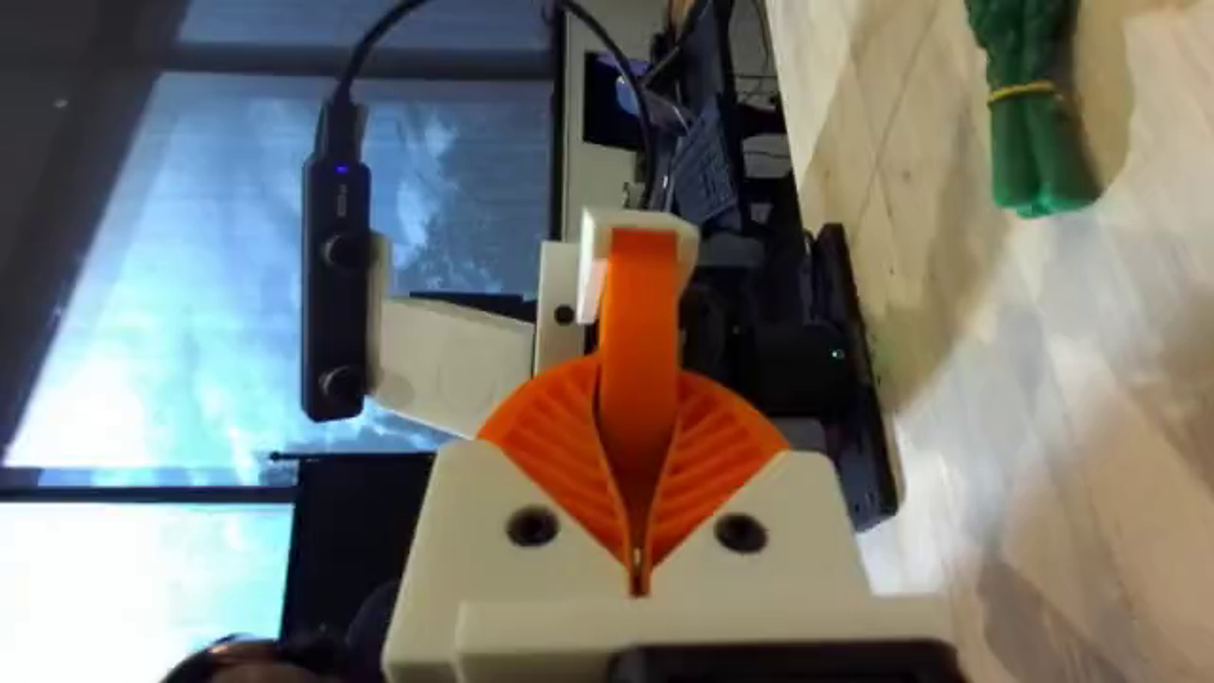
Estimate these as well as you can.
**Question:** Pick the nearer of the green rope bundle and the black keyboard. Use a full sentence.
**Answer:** Between the green rope bundle and the black keyboard, the one closer to the camera is the green rope bundle.

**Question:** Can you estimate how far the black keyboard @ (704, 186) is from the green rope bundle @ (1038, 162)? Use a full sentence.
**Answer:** The direct distance between the green rope bundle @ (1038, 162) and the black keyboard @ (704, 186) works out to 65.3 cm.

